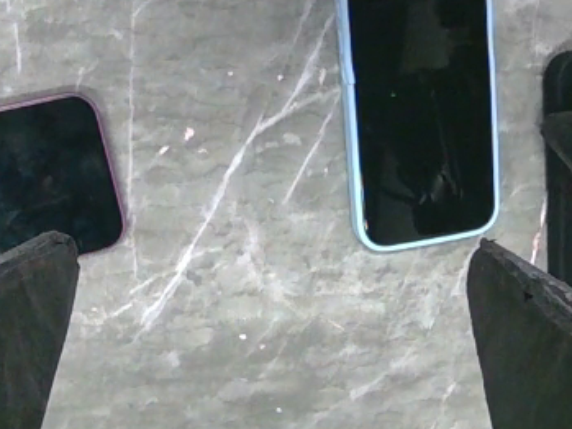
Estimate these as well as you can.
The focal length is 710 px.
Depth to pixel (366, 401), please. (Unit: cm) 37.4
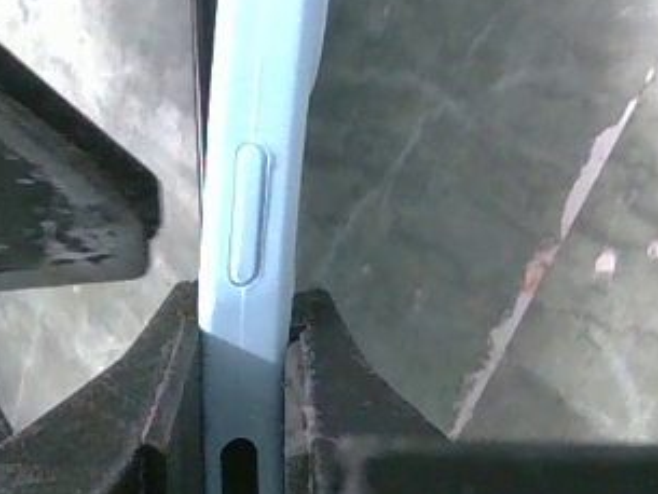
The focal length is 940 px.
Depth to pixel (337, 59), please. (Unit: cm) 17.8
